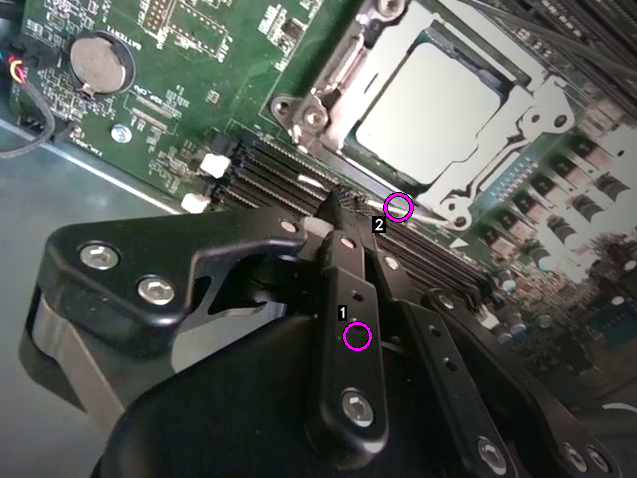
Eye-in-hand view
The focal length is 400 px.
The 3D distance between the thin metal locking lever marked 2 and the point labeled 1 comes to 10.8 cm.
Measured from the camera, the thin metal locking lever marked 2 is 17.8 cm away.
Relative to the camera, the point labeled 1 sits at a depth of 7.9 cm.
